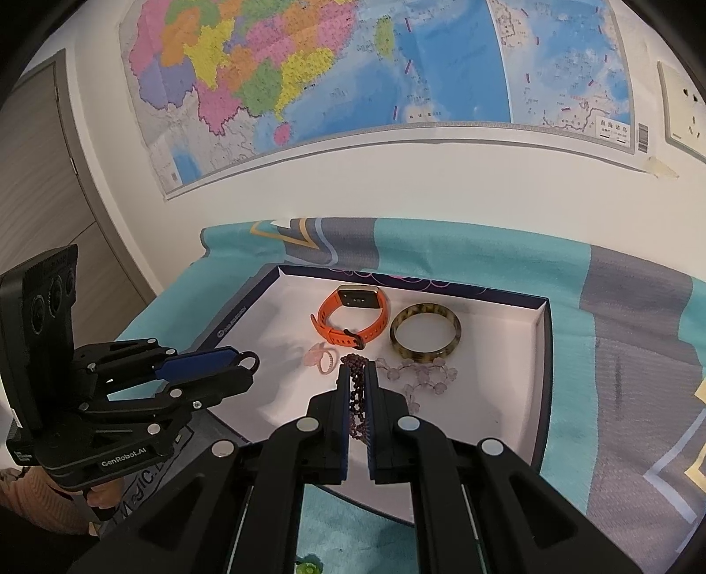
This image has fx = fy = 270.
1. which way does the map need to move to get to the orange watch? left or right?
Right
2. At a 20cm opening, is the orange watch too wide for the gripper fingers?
No
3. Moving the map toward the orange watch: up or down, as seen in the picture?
Down
